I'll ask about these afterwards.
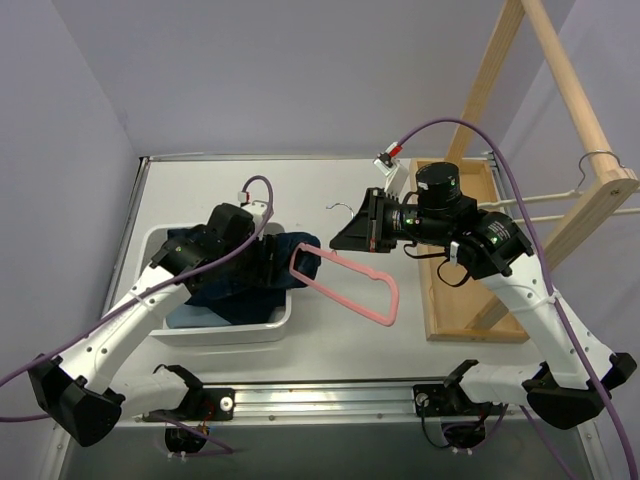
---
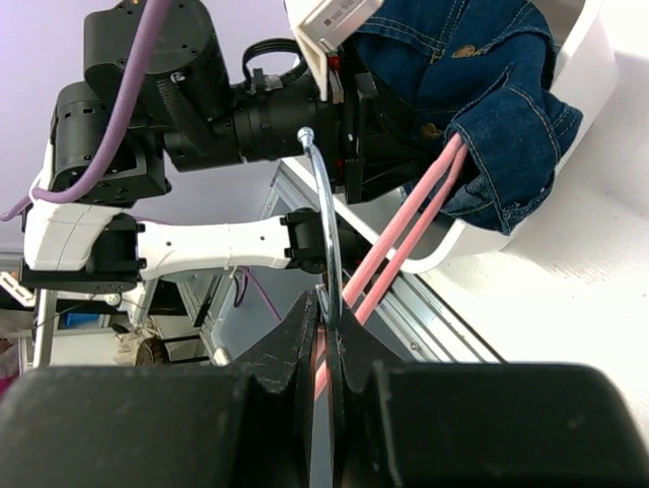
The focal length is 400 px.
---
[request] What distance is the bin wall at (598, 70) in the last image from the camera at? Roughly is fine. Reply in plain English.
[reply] Close to 34 centimetres.
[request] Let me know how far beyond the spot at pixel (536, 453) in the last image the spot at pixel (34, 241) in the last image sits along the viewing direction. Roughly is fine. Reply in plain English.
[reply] Roughly 35 centimetres farther from the camera.
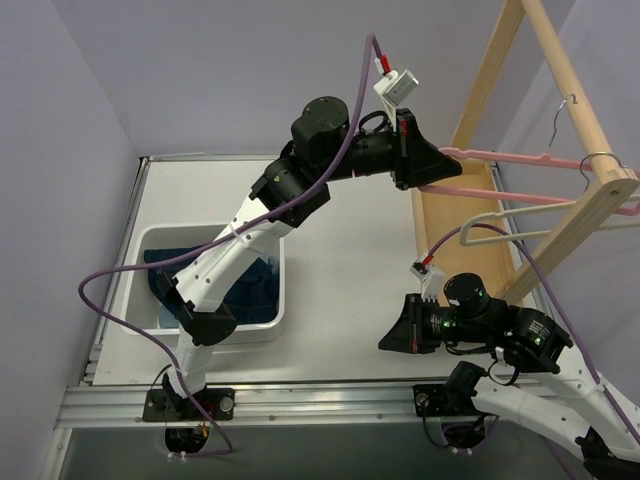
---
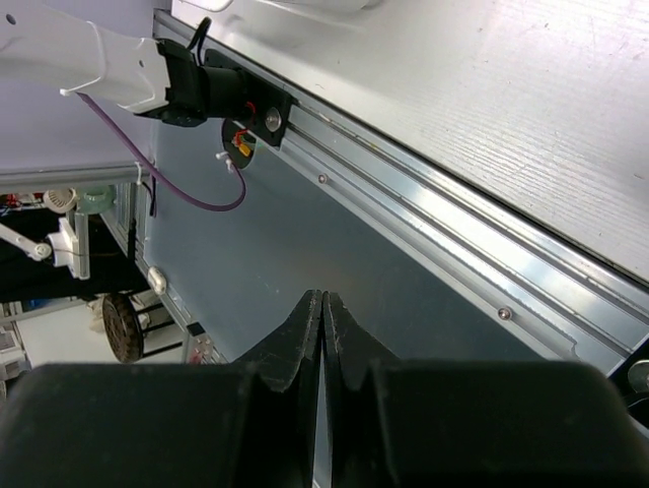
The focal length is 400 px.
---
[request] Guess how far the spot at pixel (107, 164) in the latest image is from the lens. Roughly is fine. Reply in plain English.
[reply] It's 76 centimetres away.
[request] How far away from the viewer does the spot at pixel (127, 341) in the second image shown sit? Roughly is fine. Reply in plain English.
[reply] About 257 centimetres.
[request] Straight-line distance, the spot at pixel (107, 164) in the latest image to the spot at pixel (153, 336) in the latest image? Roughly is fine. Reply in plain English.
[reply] I get 147 centimetres.
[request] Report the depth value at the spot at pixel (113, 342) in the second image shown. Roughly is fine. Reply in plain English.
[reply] Looks like 267 centimetres.
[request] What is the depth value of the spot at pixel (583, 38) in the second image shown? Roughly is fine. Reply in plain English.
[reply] Close to 28 centimetres.
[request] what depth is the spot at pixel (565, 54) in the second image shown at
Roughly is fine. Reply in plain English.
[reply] About 29 centimetres.
